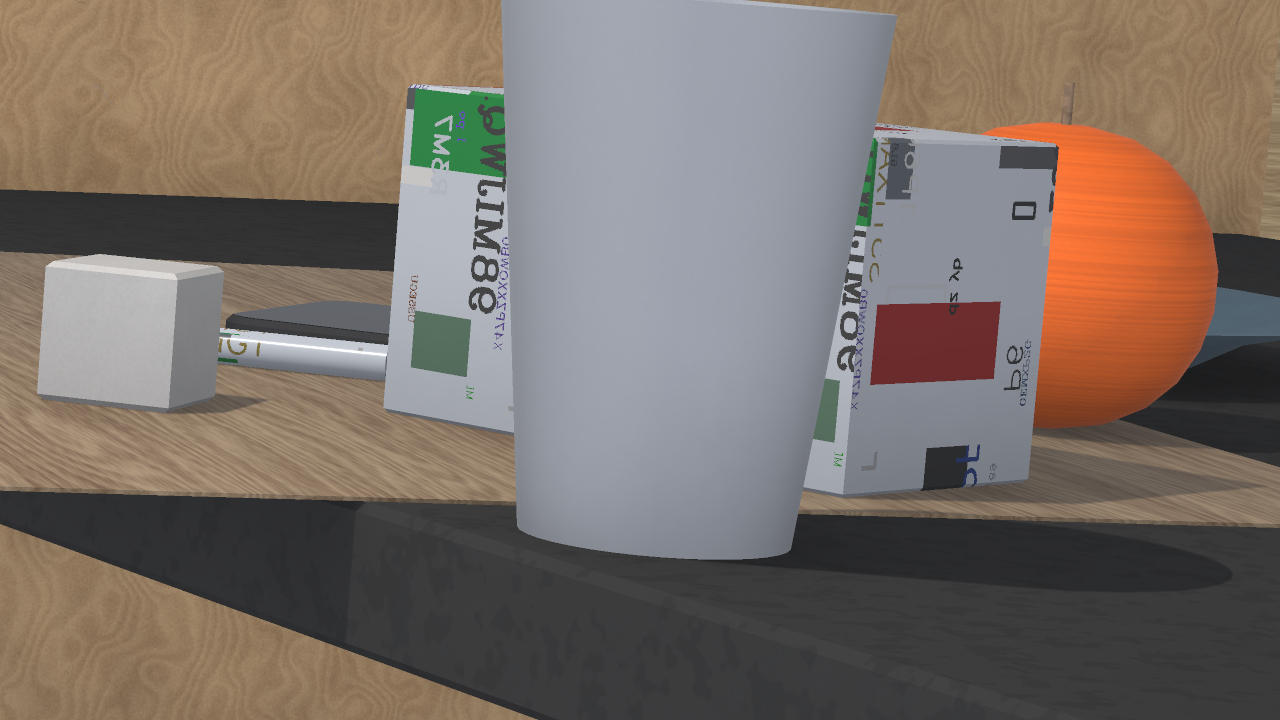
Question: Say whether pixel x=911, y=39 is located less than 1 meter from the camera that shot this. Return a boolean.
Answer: False

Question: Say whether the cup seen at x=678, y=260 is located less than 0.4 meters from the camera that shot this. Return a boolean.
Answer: False

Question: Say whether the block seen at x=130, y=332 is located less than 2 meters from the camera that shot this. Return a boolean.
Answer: True

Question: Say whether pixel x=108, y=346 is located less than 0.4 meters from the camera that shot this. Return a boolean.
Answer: False

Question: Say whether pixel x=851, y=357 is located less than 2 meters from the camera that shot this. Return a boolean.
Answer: True

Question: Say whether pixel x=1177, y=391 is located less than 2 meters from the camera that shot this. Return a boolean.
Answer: True

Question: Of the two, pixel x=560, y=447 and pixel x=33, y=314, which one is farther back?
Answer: Pixel x=33, y=314.

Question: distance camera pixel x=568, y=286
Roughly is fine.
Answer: About 0.72 meters.

